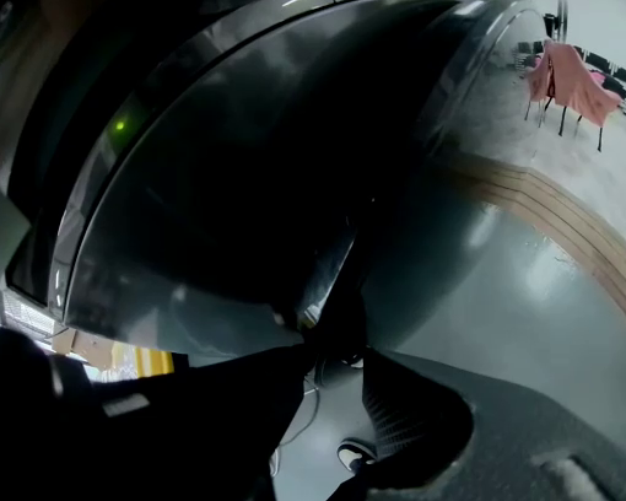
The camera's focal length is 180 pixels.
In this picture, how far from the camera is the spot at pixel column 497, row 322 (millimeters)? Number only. 373
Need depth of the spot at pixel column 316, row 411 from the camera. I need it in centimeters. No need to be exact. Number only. 54
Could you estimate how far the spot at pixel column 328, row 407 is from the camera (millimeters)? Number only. 531
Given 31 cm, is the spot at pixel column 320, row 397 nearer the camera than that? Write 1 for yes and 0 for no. 0
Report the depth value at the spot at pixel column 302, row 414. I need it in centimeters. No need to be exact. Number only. 55
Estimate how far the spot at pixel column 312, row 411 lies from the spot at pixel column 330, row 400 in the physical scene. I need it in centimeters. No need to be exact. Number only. 9
